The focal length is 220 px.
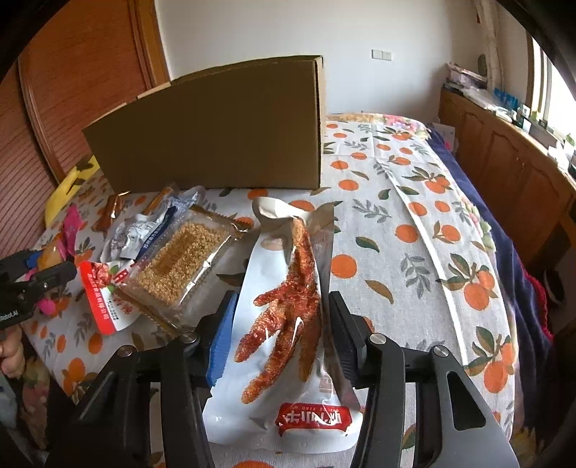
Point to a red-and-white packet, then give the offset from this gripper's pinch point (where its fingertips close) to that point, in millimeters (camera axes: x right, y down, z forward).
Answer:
(104,299), offset (-131, 8, -10)

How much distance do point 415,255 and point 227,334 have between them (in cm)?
14.3

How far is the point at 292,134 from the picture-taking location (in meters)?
0.169

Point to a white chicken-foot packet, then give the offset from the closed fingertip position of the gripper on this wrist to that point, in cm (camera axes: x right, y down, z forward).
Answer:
(288, 324), offset (0.2, 0.6, -2.5)

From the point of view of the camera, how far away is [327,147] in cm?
27.1

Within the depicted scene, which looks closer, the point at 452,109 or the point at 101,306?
the point at 101,306

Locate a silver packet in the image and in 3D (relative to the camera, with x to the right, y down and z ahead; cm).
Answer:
(144, 230), at (-12.3, -0.7, 17.0)

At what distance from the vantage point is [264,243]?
0.480 feet

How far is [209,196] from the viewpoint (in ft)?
0.732

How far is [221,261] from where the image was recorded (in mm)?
161

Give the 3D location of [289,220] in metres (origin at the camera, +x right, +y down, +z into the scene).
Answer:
(0.005, -0.013, 0.153)

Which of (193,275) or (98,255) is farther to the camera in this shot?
(98,255)

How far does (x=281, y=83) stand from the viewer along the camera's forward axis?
13.6cm

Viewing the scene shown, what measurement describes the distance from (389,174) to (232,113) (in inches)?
6.88

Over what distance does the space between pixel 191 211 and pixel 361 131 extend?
278mm

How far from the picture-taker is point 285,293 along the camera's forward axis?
0.115 meters

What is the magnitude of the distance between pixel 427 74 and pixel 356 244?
2138 mm

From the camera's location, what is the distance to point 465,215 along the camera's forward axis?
0.168 metres

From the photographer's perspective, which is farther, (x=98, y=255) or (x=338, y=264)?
(x=98, y=255)

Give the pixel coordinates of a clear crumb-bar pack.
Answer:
(180, 259)

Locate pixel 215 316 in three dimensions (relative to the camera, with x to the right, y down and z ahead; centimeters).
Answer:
(-3.0, 3.5, 9.1)
